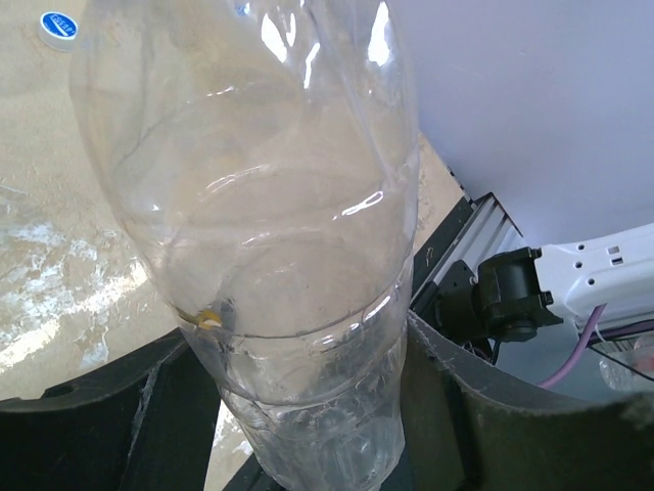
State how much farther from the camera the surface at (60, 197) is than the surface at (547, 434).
26.7 centimetres.

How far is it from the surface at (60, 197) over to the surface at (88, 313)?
9.6 centimetres.

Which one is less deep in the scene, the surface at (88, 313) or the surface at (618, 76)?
The surface at (88, 313).

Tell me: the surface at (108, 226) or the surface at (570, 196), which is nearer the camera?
The surface at (108, 226).

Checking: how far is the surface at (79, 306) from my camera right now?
29.4 centimetres.

